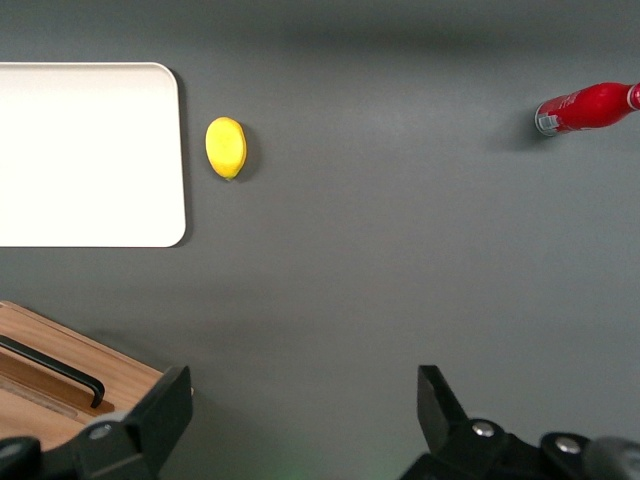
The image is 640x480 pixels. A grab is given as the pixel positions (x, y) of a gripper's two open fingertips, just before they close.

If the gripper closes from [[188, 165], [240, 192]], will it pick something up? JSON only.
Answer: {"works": false, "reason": "slips"}

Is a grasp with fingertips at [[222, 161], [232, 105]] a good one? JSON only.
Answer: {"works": false, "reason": "finger_hits_object"}

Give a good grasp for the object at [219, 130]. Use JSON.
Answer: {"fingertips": [[200, 151], [258, 149]]}

